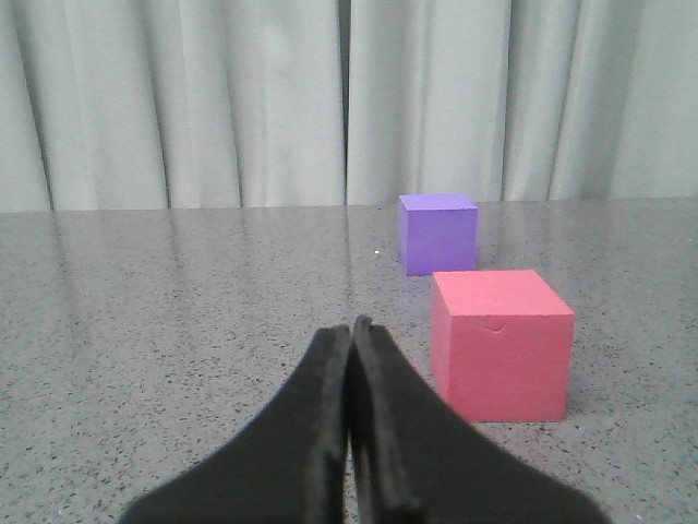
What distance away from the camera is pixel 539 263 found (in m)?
0.50

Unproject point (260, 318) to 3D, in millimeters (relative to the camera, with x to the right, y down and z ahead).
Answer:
(-67, 60, 399)

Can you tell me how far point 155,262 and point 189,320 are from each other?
15.3cm

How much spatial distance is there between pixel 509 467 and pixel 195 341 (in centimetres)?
32.7

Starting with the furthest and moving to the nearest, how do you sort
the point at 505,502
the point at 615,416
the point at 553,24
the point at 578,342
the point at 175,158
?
the point at 175,158, the point at 553,24, the point at 578,342, the point at 615,416, the point at 505,502

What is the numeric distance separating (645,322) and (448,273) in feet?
0.55

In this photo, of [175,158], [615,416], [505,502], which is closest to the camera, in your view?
[505,502]

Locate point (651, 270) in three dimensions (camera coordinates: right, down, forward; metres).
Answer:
(0.266, 0.028, 0.475)

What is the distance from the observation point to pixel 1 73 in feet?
2.17

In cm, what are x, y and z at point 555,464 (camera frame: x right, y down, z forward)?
(9.3, 10.3, 24.4)

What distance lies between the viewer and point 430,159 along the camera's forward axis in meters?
0.72

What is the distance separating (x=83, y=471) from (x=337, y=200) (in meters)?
0.52

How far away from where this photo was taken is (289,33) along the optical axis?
0.67m

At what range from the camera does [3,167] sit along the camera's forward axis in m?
0.70

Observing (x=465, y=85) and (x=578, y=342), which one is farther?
(x=465, y=85)

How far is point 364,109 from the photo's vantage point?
69.2cm

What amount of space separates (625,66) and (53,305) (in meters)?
0.70

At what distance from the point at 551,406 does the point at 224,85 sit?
0.56 m

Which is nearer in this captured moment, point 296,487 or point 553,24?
point 296,487

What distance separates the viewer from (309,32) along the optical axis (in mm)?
668

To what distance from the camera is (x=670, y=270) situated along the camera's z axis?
0.47 meters

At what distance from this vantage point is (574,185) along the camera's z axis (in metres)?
0.73
